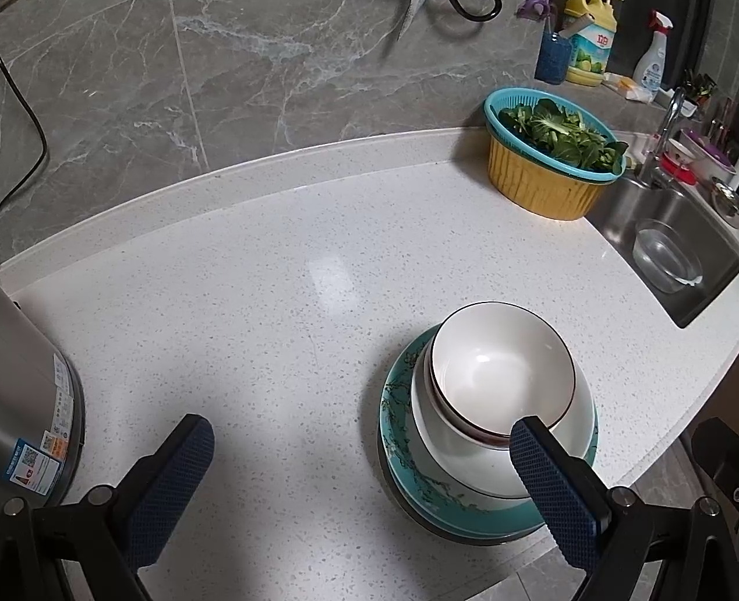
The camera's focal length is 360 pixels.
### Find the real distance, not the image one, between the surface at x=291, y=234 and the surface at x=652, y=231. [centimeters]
Somewhere around 105.8 centimeters.

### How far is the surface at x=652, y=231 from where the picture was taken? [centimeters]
Its depth is about 84.9 centimeters.

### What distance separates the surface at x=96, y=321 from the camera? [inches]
The surface at x=96, y=321 sits about 15.3 inches away.

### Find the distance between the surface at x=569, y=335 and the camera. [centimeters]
That's 39.8 centimeters.

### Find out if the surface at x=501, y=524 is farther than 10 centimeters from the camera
Yep

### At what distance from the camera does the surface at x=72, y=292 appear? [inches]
Somewhere near 16.4 inches.

